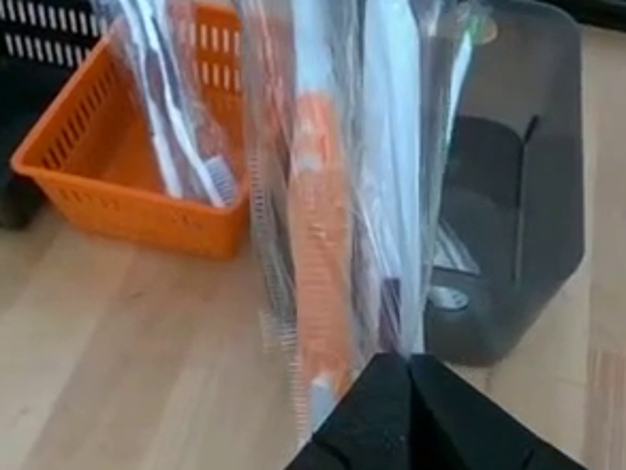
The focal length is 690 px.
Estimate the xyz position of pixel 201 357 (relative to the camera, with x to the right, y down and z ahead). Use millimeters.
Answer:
(-52, 58, 327)

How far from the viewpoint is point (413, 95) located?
11.3 cm

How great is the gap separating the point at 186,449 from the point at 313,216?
21.4cm

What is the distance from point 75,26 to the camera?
427 mm

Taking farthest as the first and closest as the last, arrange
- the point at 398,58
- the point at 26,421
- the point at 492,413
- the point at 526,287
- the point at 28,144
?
the point at 28,144, the point at 26,421, the point at 526,287, the point at 398,58, the point at 492,413

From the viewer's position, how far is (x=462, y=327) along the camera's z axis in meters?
0.30

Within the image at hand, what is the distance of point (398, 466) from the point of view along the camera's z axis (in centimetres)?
6.9

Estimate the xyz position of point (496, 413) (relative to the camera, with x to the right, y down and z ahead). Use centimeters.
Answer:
(2.2, 2.1, 8.1)

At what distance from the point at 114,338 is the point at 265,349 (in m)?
0.07

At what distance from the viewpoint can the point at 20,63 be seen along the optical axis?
0.45 m

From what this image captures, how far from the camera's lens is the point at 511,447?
0.07m

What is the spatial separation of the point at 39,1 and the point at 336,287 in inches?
15.04

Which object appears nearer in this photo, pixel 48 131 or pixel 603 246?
pixel 48 131

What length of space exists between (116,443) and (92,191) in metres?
0.12

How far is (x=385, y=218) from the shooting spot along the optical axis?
0.371 feet

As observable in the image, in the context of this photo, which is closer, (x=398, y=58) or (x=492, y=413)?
(x=492, y=413)

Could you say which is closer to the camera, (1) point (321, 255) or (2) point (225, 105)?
(1) point (321, 255)

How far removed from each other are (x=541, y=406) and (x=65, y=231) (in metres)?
0.26

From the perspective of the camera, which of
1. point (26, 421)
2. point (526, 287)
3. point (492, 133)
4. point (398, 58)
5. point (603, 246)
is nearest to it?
point (398, 58)

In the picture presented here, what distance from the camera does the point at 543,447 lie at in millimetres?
72

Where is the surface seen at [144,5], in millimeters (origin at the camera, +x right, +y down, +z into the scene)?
(-92, -126, 386)

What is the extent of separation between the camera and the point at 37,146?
337 millimetres
